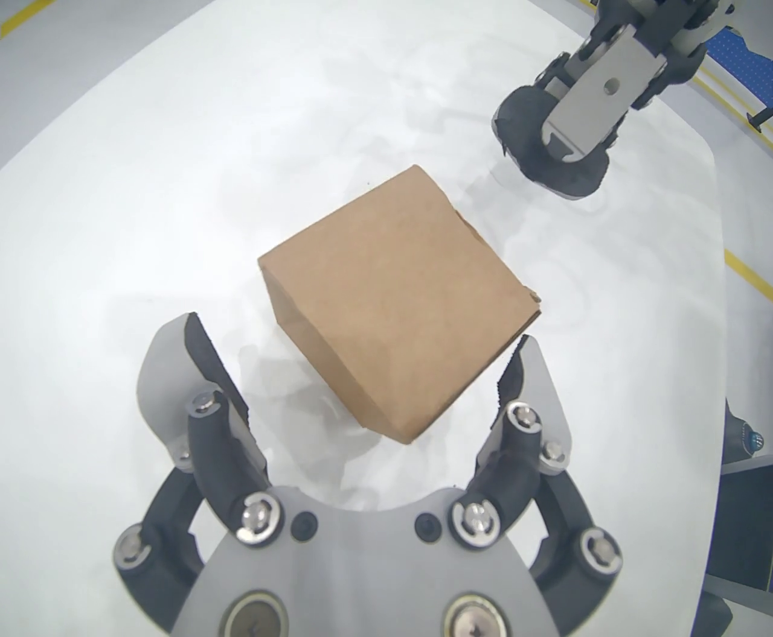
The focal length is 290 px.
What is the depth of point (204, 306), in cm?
16.4
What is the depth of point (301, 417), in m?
0.16
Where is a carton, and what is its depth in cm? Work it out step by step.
Location: (398, 307)
Opposite edges: (321, 219), (470, 383)
Span in pixels = √((470 - 321)² + (383 - 219)²) = 222 px
Real span ≈ 8.0 cm
Depth = focal length × real span / span in pixels = 290 × 8.0 / 222 = 10.5 cm
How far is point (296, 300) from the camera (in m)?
0.10
